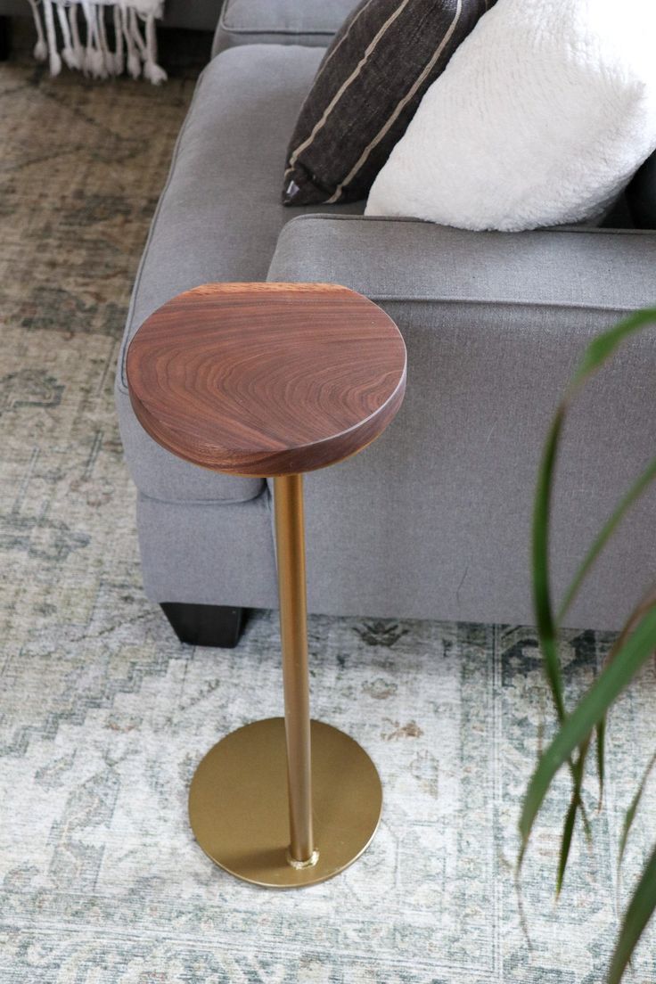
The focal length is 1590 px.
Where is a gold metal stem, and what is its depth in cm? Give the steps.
Location: (294, 661)
Opposite edges: (288, 475), (303, 862)
Apparent size = √((303 - 288)² + (862 - 475)²) = 387 px
True size ≈ 40.5 cm
Depth = focal length × true size / apparent size = 1590 × 40.5 / 387 = 166.4 cm
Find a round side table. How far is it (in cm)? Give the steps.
Location: (279, 431)
Opposite edges: (265, 283), (289, 883)
Apparent size = √((289 - 265)² + (883 - 283)²) = 600 px
True size ≈ 59.0 cm
Depth = focal length × true size / apparent size = 1590 × 59.0 / 600 = 156.3 cm
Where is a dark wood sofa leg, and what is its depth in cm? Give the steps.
Location: (206, 624)
Opposite edges: (164, 614), (241, 631)
Apparent size = √((241 - 164)² + (631 - 614)²) = 79 px
True size ≈ 10.1 cm
Depth = focal length × true size / apparent size = 1590 × 10.1 / 79 = 203.3 cm
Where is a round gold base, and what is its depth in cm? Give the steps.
Location: (264, 804)
Opposite edges: (189, 807), (381, 800)
Apparent size = √((381 - 189)² + (807 - 800)²) = 192 px
True size ≈ 22.9 cm
Depth = focal length × true size / apparent size = 1590 × 22.9 / 192 = 189.6 cm
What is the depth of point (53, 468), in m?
2.320
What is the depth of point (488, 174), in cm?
173.1
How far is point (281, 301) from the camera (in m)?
1.594
